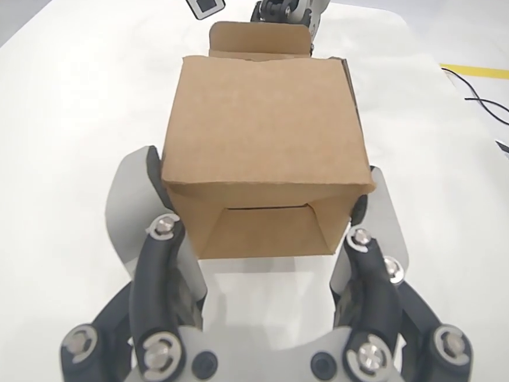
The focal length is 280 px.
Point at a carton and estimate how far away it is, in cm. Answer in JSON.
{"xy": [265, 130], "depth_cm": 10.8}
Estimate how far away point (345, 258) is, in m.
0.089
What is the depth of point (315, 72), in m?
0.127
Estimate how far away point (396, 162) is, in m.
0.272
